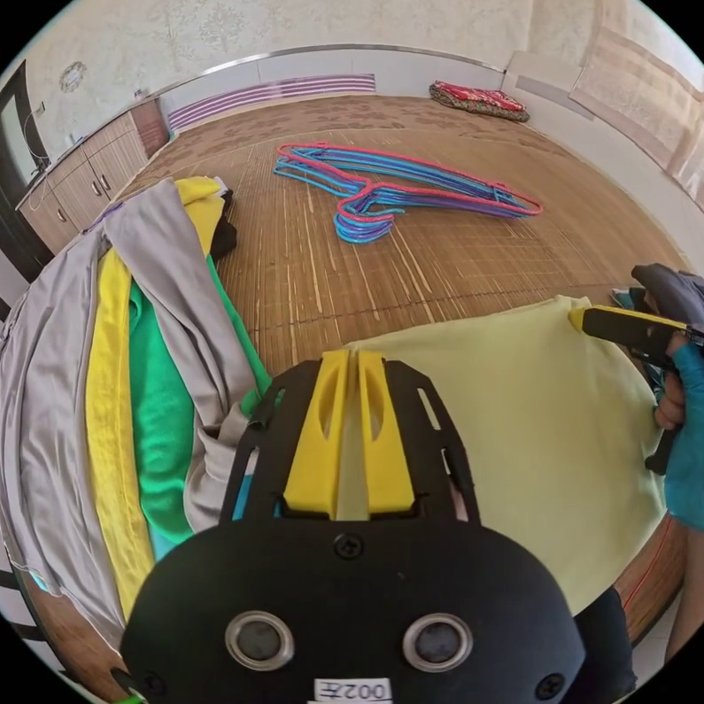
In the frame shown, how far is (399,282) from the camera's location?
264mm

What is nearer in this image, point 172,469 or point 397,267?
point 172,469

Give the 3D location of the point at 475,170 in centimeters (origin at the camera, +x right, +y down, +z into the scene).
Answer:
(27.6, -41.2, 43.9)

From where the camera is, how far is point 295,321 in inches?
9.55

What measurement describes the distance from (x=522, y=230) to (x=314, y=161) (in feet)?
1.188

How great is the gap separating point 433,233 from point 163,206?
338 millimetres

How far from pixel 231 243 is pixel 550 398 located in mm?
399

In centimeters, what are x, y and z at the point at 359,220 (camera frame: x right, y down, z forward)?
(0.8, -14.0, 24.8)

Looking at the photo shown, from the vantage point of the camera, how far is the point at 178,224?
0.207 metres

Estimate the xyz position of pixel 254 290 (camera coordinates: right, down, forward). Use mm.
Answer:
(-109, -69, 265)

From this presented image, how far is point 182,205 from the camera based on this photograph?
220 millimetres

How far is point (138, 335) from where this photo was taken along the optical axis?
190 mm

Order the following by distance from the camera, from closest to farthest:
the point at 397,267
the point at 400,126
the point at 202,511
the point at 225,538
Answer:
the point at 225,538 → the point at 202,511 → the point at 397,267 → the point at 400,126

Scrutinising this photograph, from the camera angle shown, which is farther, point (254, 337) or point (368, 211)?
point (368, 211)

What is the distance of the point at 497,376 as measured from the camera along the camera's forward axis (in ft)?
0.633

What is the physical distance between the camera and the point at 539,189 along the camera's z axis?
1.381 ft

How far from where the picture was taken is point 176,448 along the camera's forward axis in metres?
0.160

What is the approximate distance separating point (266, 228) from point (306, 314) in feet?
0.586

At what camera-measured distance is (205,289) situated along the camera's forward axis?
205 millimetres

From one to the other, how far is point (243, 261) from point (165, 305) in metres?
0.132

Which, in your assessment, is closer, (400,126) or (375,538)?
(375,538)

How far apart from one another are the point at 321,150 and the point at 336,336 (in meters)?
0.420

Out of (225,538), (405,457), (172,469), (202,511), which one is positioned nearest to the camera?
(225,538)
